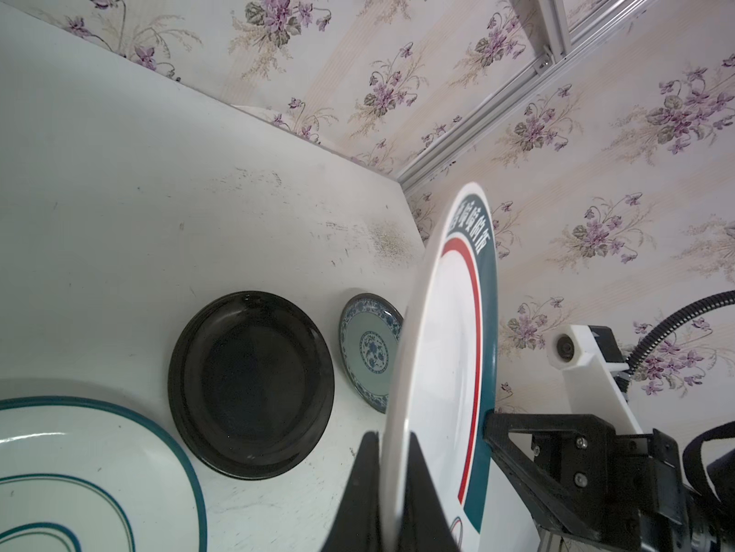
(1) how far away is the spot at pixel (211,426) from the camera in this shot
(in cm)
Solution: 24.2
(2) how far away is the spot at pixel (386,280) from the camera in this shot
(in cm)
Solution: 51.1
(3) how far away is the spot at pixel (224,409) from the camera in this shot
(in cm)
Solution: 26.0
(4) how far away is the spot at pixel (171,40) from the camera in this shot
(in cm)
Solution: 37.3
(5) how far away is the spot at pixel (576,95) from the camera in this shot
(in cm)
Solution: 55.9
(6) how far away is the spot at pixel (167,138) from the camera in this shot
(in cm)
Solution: 33.6
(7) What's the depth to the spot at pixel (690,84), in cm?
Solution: 46.0
